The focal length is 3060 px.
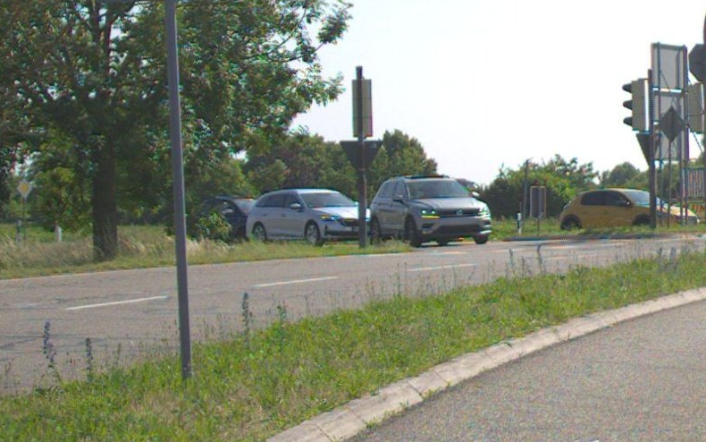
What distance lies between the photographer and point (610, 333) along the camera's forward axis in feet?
81.5

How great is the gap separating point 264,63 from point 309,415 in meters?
31.5

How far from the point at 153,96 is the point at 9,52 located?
5.53 m

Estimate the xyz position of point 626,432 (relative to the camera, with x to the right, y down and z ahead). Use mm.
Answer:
(1462, 1121, 16296)

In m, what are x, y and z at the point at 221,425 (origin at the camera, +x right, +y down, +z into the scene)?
(-0.65, 0.99, 15.11)

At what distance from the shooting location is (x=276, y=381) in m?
17.4

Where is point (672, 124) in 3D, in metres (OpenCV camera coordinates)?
(7.08, -2.11, 67.59)

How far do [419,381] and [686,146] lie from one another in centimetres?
5118

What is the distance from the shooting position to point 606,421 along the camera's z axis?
16.8 meters

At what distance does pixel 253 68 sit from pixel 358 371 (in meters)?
29.6

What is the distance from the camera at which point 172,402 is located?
1615 cm

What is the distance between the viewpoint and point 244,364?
1854cm

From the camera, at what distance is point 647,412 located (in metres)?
17.4

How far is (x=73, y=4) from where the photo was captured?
42.6 meters

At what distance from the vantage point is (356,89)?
50.9 m

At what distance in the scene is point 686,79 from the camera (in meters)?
68.9

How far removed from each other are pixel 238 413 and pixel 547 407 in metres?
2.91
